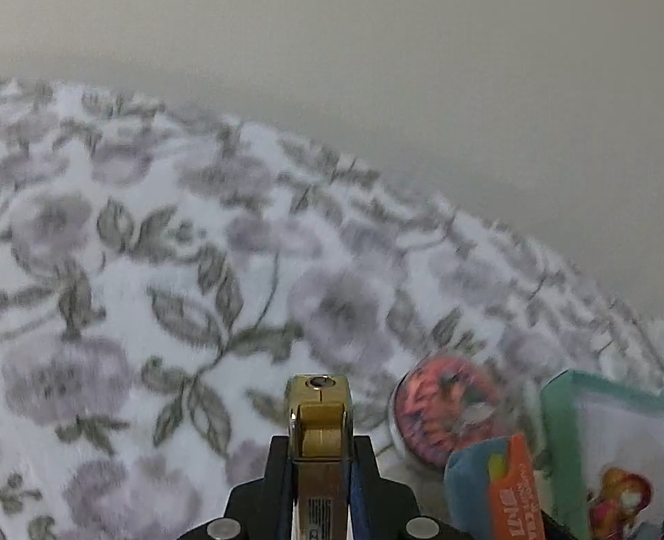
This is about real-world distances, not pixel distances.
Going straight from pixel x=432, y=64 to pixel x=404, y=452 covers 32 cm.
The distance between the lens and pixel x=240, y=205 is 31 cm.
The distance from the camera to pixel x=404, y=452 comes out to 22 cm.
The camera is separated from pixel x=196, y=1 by 33 cm.
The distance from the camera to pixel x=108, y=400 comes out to 19 cm.
